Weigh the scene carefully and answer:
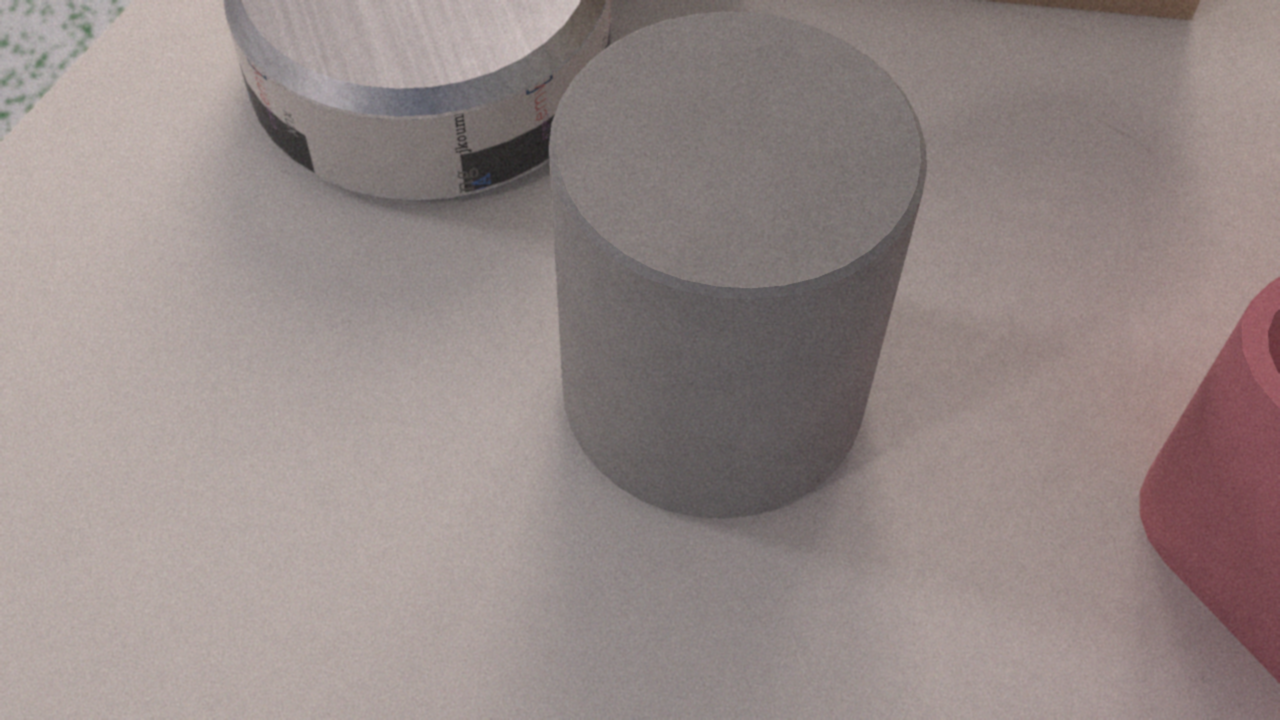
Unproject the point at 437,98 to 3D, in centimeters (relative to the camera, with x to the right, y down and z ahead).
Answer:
(-4.2, -5.4, 31.0)

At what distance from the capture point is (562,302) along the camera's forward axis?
270 millimetres

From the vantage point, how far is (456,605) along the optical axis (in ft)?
0.932

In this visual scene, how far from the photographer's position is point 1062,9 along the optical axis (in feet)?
1.225

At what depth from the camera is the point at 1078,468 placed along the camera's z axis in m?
0.302

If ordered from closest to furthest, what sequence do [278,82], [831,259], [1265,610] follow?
[831,259]
[1265,610]
[278,82]

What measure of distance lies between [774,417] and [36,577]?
0.470ft

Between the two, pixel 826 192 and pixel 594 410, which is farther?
pixel 594 410

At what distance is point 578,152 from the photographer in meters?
0.246

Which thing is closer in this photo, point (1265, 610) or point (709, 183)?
point (709, 183)

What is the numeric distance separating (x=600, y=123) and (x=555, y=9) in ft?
0.266

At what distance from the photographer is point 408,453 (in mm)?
302

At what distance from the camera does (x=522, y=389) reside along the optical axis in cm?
31.1

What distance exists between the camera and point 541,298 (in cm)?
32.3

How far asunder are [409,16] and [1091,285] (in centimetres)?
15.8

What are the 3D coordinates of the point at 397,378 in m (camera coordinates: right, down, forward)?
(-0.050, 0.004, 0.312)

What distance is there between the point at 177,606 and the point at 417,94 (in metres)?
0.112

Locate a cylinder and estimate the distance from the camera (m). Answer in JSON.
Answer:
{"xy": [728, 255], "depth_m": 0.235}
